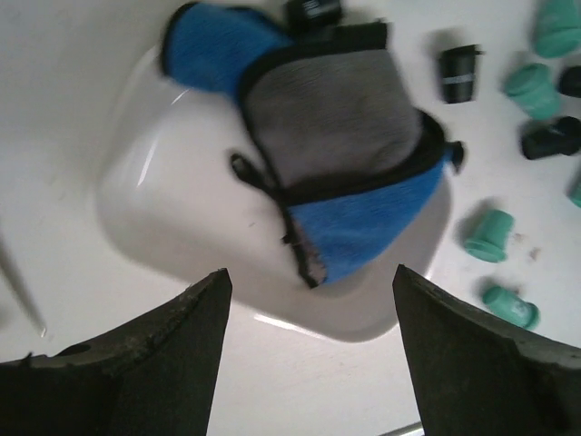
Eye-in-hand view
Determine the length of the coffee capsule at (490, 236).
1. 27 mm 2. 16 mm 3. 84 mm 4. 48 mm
4. 48 mm
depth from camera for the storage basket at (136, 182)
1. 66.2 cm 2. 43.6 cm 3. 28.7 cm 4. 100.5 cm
3. 28.7 cm
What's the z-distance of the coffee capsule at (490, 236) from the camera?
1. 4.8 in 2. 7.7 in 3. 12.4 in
3. 12.4 in
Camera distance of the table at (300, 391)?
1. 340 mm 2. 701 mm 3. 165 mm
1. 340 mm
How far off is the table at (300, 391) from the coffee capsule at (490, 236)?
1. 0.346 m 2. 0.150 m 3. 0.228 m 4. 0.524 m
3. 0.228 m
